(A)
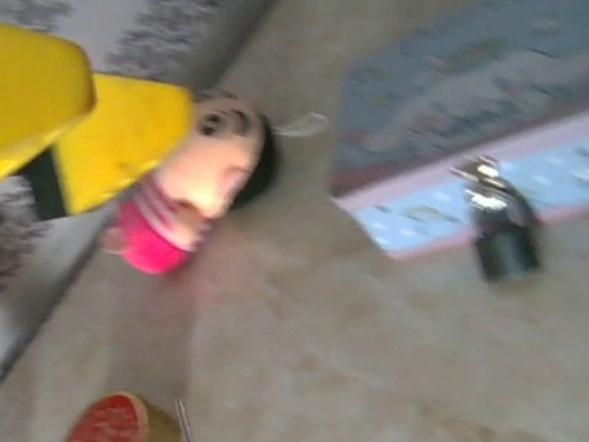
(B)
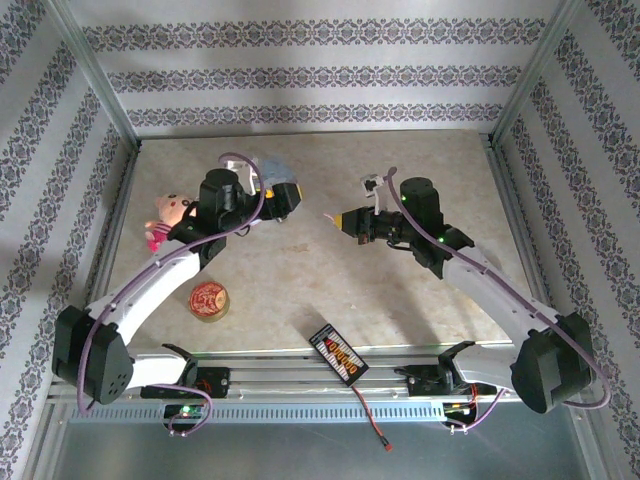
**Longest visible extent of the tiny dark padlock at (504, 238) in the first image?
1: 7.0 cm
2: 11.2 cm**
1

